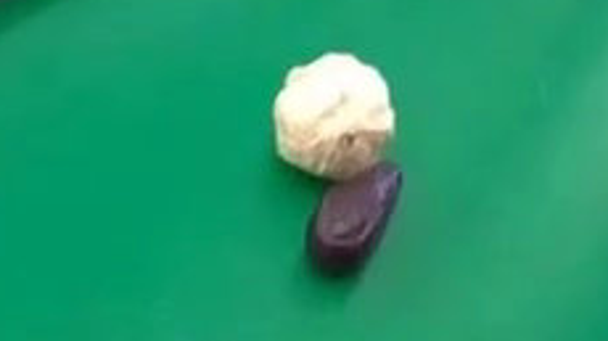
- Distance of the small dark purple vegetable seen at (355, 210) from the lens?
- 302 mm
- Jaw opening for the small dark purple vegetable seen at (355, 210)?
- 25 mm
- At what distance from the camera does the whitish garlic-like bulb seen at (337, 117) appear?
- 311 mm
